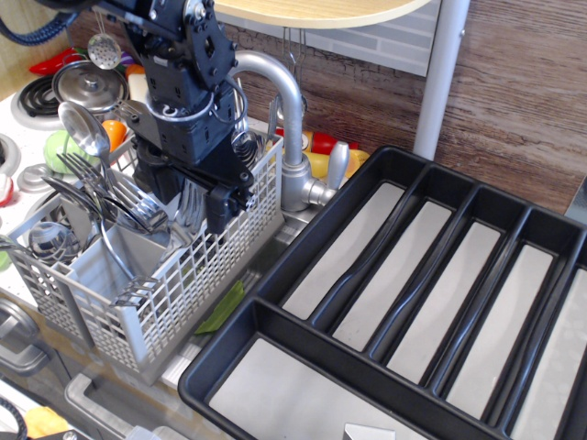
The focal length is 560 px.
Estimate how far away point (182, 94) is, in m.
0.313
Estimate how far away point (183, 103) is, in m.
0.318
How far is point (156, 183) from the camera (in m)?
0.400
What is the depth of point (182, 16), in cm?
26.9
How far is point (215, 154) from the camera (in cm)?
36.6
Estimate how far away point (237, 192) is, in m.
0.371
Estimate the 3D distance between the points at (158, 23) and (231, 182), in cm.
12.1
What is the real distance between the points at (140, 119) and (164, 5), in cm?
13.9
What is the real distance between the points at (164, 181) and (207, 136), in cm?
7.1
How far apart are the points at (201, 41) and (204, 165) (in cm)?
9.3
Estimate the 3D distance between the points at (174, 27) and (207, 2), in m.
0.023
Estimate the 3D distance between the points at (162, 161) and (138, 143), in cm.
2.2
